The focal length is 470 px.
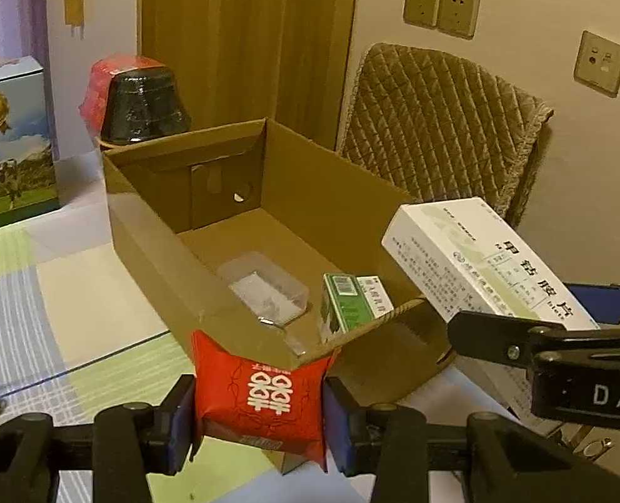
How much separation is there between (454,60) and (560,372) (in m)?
0.790

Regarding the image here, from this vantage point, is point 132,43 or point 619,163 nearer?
point 619,163

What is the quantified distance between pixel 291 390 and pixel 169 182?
0.418 m

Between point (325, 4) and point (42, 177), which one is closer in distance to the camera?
point (42, 177)

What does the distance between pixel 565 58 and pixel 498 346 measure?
2.342ft

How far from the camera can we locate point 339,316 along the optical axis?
1.289ft

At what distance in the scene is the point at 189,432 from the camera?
0.400ft

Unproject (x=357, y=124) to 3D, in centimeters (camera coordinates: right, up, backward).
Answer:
(10.5, 27.1, -96.8)

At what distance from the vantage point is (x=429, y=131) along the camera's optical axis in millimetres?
849

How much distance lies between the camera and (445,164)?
0.838 metres

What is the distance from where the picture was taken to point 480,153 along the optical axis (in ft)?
2.539

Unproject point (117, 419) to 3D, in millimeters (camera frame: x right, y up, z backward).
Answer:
(-41, -36, -90)

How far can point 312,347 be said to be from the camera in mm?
432

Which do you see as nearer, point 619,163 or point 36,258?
point 36,258

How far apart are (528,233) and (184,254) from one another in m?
0.710

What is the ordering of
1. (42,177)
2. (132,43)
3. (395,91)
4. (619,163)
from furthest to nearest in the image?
(395,91), (132,43), (619,163), (42,177)

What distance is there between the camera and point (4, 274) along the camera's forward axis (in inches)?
17.68

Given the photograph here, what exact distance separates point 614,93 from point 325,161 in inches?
20.61

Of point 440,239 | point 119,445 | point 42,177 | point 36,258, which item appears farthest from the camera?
point 42,177

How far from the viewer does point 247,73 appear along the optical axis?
0.865m

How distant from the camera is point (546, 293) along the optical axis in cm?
20.2

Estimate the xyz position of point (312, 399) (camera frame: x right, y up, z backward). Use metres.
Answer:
(0.001, -0.044, -0.136)

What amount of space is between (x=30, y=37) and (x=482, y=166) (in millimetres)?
1309
